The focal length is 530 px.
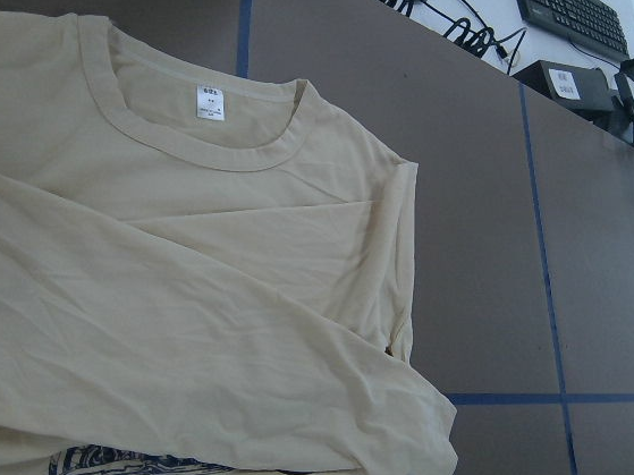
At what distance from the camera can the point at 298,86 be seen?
0.45m

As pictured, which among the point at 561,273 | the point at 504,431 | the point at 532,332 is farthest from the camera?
the point at 561,273

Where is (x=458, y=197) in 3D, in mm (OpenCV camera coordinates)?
(147, -41, 545)

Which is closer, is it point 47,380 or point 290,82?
point 47,380

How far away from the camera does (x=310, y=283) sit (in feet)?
1.32

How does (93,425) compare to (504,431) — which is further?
(504,431)

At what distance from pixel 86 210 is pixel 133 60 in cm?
11.7

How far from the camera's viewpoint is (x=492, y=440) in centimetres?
47.8

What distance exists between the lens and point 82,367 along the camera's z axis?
0.959ft

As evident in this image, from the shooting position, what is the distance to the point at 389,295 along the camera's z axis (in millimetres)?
444

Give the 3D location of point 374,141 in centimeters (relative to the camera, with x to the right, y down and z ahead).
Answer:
(5.4, -8.9, 49.0)

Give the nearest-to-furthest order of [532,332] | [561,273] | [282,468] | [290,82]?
1. [282,468]
2. [290,82]
3. [532,332]
4. [561,273]

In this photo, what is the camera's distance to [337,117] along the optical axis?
0.47 metres

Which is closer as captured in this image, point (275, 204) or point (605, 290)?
point (275, 204)

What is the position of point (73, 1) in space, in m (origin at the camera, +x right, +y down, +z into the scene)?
(-0.161, -0.156, 0.353)

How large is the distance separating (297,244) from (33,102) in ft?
0.64

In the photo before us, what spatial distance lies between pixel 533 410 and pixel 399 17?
1.424 ft

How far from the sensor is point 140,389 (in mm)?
306

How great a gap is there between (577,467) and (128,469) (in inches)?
18.38

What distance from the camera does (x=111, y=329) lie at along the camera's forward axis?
308 mm

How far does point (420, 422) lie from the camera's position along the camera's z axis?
16.02 inches

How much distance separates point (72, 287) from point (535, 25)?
98.9 cm

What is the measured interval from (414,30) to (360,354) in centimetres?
37.4
